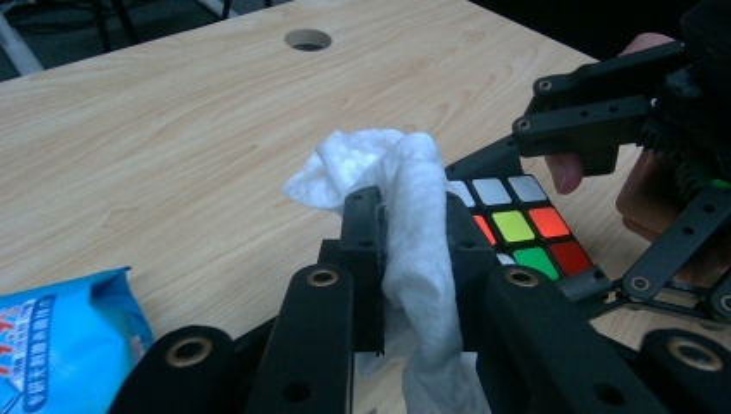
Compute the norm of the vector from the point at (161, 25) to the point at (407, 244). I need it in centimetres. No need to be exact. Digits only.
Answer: 175
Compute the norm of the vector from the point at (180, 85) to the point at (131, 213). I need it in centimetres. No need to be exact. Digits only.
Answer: 14
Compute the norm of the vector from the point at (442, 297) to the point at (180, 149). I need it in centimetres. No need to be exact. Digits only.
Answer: 26
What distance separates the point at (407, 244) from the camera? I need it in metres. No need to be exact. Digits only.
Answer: 0.08
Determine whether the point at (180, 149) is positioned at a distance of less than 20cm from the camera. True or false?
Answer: False
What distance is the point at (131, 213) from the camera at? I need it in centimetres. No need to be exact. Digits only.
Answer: 24
